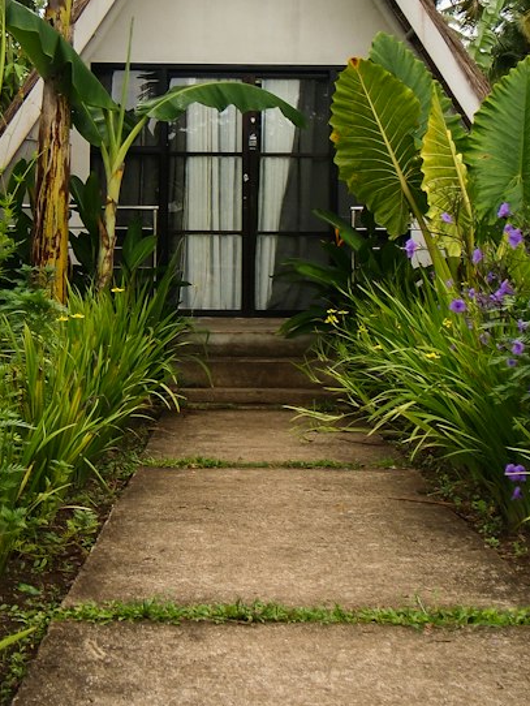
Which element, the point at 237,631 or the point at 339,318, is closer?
the point at 237,631

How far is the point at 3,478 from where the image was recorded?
405cm

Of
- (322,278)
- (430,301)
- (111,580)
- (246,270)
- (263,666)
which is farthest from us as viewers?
(246,270)

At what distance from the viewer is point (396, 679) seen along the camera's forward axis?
347 centimetres

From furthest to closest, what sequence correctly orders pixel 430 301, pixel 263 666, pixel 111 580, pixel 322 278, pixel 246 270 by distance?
pixel 246 270, pixel 322 278, pixel 430 301, pixel 111 580, pixel 263 666

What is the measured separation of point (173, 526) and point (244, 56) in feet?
19.8

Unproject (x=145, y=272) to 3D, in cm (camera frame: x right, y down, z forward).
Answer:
(-85, -57, 903)

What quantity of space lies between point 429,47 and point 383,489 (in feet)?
15.4

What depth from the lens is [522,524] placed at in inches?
203

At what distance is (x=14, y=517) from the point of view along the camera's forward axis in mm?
3921

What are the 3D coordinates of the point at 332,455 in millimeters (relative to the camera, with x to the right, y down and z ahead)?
(355, 528, 6884)

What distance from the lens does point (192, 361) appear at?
947cm

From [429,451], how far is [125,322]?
6.53 feet

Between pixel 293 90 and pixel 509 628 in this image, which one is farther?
pixel 293 90

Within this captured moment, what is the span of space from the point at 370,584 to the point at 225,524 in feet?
3.24

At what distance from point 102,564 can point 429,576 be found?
1.11 metres

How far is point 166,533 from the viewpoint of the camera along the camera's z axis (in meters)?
5.03

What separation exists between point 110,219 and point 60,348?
8.81 ft

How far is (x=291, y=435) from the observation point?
762 centimetres

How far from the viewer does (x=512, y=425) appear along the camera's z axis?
517cm

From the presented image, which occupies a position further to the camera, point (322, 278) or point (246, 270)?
point (246, 270)

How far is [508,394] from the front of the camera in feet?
16.8

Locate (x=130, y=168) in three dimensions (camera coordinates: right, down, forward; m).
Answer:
(-1.11, -1.52, 10.49)
